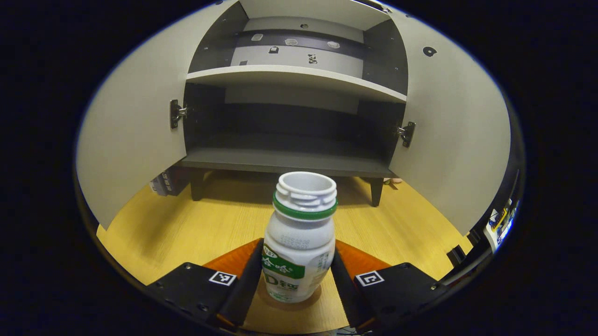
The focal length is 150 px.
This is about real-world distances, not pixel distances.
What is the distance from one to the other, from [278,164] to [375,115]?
31.0cm

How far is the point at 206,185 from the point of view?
1.143 ft

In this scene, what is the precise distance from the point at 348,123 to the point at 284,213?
18.97 inches

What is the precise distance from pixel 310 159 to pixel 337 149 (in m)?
0.118

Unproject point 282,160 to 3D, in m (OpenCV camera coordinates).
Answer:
(-0.028, -0.020, 0.266)

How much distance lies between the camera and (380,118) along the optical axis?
328 mm

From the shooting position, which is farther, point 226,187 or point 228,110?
point 228,110

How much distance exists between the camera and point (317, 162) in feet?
0.901

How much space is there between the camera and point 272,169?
245 mm

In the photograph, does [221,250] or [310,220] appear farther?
[221,250]

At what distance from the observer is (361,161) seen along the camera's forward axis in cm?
30.4

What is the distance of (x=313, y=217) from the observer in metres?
0.079

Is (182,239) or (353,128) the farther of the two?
(353,128)

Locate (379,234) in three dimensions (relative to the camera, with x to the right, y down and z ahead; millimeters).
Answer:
(171, 154, 252)

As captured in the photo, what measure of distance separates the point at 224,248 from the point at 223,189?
186 millimetres

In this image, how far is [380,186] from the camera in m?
0.311

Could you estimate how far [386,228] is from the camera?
26.7cm
